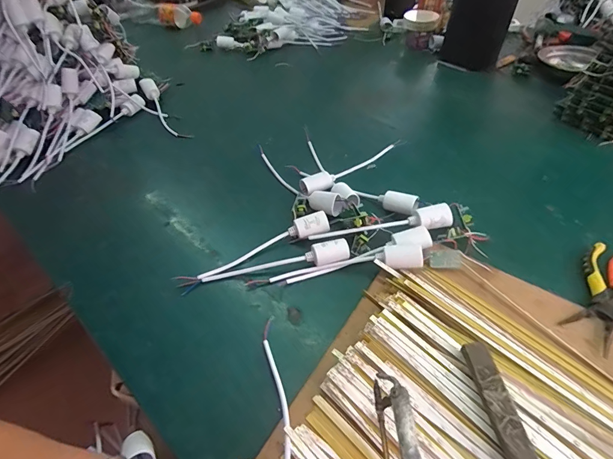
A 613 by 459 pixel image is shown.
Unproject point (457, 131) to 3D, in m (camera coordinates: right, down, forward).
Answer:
(0.276, -0.182, 0.674)

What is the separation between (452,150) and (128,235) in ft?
1.775

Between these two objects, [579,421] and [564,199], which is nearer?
[579,421]

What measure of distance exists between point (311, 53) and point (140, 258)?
677 millimetres

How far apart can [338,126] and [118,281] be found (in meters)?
0.447

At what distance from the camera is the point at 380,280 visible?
1.474 feet

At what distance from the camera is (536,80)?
2.483 feet

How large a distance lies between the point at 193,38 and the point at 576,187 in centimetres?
101.8

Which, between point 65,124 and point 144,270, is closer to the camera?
point 144,270

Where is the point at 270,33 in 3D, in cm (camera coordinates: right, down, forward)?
(-9.2, -49.7, 88.3)

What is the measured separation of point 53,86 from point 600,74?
3.078 feet

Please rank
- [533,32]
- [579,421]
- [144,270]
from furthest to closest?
[533,32]
[144,270]
[579,421]

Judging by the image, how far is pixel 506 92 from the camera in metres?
0.744

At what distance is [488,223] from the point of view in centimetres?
51.7

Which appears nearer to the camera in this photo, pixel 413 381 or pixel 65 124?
pixel 413 381

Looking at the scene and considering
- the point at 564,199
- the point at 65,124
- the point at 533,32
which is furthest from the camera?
the point at 533,32

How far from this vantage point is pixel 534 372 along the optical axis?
1.162 feet

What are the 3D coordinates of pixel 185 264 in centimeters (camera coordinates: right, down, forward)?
(-15.6, 4.4, 46.2)

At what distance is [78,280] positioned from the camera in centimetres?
44.4

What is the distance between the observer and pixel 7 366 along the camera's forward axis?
1104 millimetres

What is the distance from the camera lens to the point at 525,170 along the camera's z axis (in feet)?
1.947

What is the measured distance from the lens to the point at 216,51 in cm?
91.0

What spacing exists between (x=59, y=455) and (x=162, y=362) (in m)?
0.132
